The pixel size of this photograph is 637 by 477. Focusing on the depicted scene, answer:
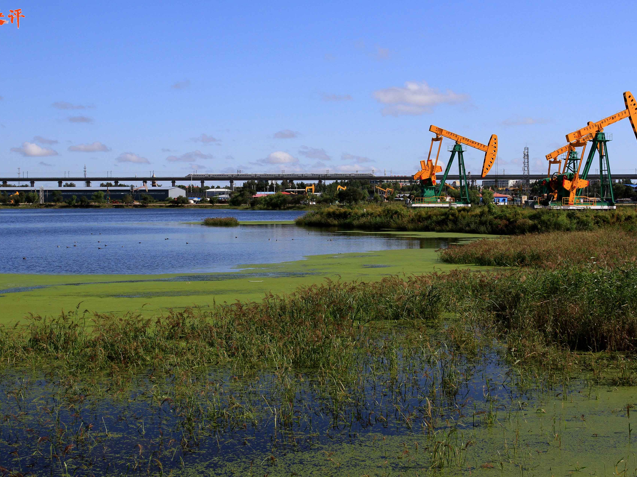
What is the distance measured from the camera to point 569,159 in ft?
179

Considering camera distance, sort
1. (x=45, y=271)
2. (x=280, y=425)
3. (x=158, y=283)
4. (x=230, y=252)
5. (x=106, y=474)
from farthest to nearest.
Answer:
(x=230, y=252)
(x=45, y=271)
(x=158, y=283)
(x=280, y=425)
(x=106, y=474)

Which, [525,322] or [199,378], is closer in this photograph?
[199,378]

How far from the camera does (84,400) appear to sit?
733 centimetres

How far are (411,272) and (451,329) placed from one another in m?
8.46

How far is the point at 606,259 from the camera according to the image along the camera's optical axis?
15752mm

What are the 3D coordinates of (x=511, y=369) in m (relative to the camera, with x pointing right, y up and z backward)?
(2.71, -1.85, -8.54)

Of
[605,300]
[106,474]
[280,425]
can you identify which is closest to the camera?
[106,474]

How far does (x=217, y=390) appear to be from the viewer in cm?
748

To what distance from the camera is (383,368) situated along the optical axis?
8.68 metres

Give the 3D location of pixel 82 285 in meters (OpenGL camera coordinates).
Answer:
(-6.96, -1.37, -17.94)

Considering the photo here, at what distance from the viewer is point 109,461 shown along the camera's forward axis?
5799 millimetres

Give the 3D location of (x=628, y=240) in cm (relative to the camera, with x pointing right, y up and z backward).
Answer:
(1125, -8, -2203)

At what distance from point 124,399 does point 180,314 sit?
2.96m

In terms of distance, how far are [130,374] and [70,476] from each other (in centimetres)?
292

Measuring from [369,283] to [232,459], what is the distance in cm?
891

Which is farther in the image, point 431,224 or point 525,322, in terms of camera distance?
point 431,224

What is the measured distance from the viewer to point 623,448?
5.92 meters

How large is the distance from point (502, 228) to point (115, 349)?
113ft

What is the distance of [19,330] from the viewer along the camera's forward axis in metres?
10.7

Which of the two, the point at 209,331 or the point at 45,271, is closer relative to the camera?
the point at 209,331

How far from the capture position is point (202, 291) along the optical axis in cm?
1604

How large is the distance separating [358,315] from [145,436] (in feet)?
19.2
